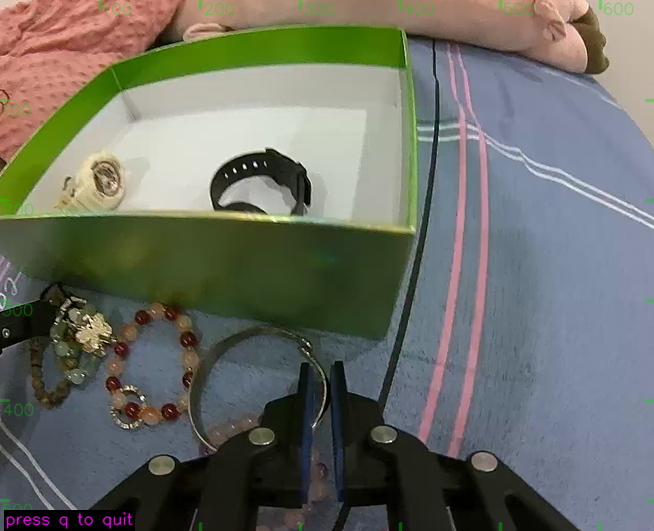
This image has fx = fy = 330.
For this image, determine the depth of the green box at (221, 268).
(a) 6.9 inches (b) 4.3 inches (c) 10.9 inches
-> (b)
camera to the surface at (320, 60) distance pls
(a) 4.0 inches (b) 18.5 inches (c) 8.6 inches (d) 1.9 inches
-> (c)
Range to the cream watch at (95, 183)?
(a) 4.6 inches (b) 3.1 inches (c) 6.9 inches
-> (c)
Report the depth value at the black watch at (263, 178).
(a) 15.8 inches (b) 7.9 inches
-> (b)
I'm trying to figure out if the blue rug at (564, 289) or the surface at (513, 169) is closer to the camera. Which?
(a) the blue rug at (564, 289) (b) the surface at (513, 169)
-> (a)
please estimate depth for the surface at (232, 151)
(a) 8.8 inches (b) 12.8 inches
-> (a)
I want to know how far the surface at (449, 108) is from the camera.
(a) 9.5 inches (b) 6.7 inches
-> (a)
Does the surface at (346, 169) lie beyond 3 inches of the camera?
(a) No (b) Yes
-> (b)
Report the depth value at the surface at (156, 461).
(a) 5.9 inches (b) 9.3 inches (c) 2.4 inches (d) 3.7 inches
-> (c)
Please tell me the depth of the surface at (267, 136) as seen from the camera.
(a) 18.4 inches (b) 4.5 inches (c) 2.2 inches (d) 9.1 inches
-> (d)
